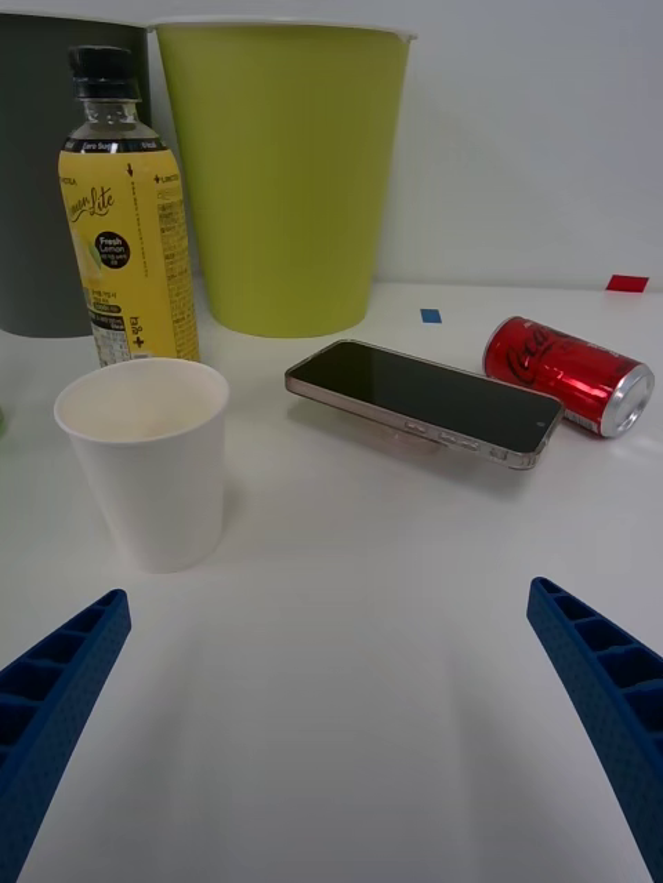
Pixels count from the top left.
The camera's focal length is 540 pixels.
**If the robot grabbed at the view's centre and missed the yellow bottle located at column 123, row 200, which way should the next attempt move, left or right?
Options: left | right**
left

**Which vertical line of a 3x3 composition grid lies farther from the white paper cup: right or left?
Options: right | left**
right

